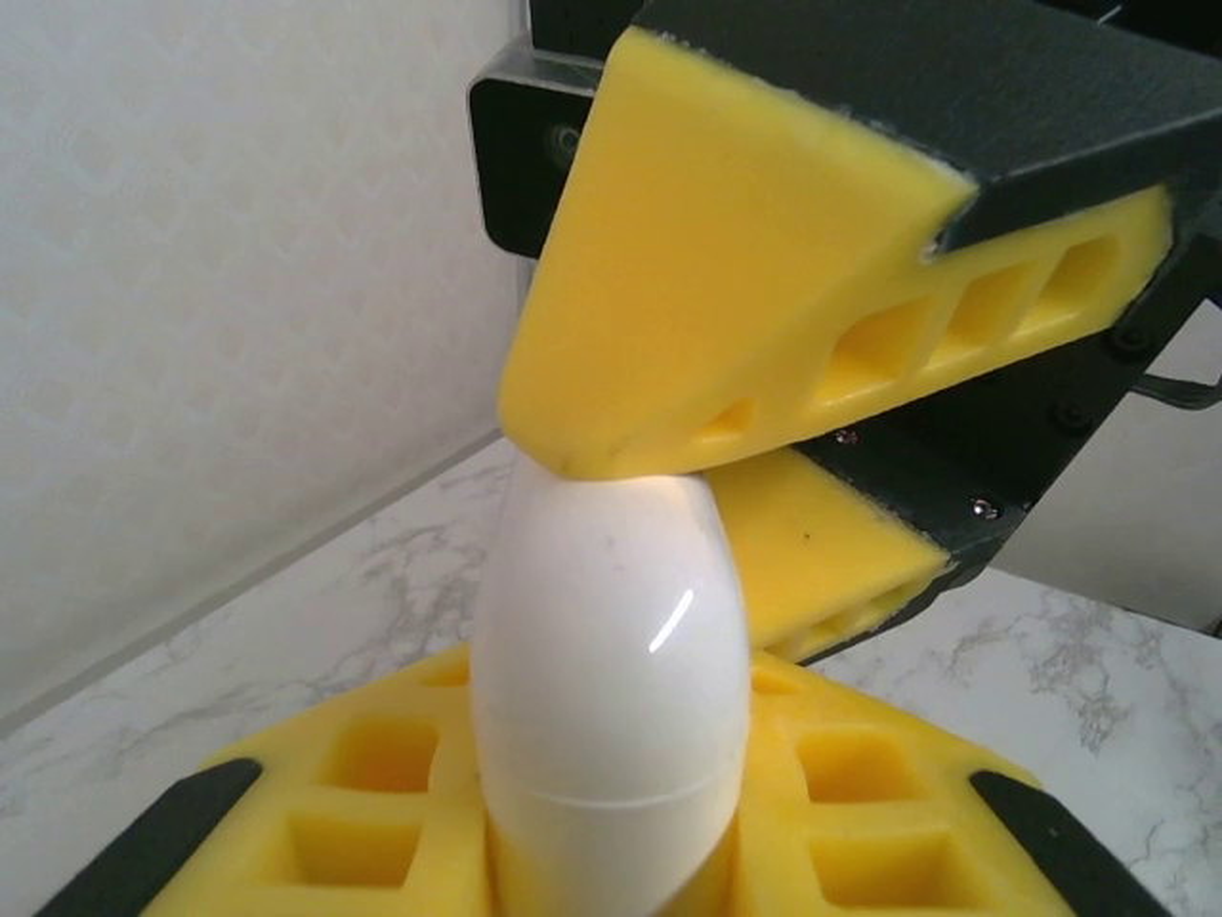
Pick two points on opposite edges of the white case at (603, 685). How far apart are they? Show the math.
Actual span ≈ 2.2 cm
Edge pixels: (470, 685), (749, 685)
Apparent span = 749 - 470 = 279 px
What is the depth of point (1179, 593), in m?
0.653
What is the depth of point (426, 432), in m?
0.806
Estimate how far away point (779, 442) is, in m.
0.066
